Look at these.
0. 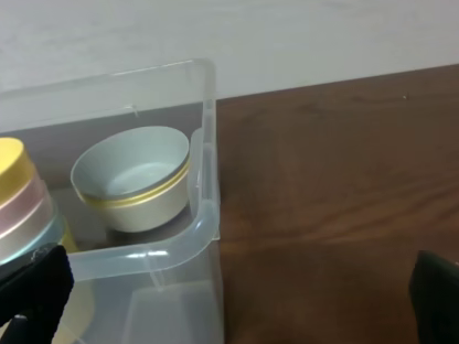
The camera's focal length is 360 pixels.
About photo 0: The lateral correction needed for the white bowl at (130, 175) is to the left.
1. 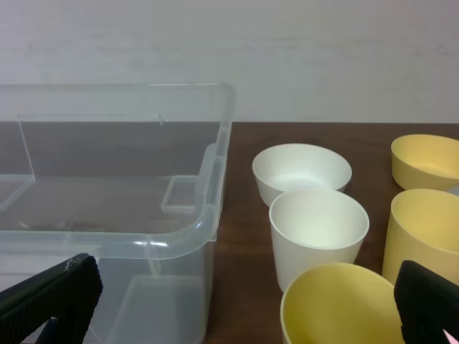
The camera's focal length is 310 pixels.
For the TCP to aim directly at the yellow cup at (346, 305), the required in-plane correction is 3 inches right and 4 inches down.
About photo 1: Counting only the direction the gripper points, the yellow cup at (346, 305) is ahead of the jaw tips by 3 inches.
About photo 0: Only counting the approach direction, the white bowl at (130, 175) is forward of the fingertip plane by 11 inches.
